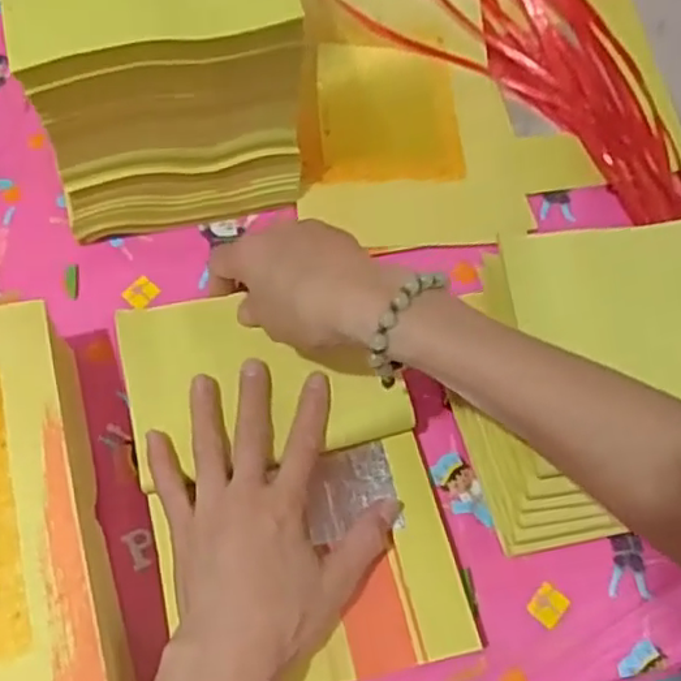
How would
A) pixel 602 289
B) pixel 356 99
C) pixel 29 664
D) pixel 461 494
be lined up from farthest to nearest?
pixel 356 99, pixel 461 494, pixel 602 289, pixel 29 664

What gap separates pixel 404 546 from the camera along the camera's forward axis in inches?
16.89

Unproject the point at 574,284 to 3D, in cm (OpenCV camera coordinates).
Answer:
(12.3, -3.0, 41.0)

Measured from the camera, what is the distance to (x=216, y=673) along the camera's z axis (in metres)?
0.34

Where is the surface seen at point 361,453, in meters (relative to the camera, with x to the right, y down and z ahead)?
(0.012, 0.067, 0.449)

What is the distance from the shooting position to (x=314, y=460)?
422 millimetres

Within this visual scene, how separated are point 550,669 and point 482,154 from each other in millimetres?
354

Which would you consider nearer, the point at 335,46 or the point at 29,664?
the point at 29,664

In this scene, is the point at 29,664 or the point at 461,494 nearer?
the point at 29,664

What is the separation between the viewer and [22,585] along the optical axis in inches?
13.64

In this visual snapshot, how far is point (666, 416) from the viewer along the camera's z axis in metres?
0.31

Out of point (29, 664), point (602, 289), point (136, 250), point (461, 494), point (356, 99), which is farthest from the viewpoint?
point (356, 99)

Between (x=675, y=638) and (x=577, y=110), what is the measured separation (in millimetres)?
378

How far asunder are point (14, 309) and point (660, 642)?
40.7 centimetres

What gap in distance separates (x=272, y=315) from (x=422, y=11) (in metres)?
0.33

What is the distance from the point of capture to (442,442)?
0.47 m

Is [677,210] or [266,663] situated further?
[677,210]

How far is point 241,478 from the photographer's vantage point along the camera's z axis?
16.13 inches

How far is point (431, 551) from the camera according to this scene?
1.403 feet

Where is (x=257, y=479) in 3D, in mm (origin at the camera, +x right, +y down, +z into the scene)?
(-45, 75, 407)

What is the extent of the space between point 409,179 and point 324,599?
0.31 meters

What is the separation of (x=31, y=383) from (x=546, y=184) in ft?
1.26

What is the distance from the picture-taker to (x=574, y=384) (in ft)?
1.07
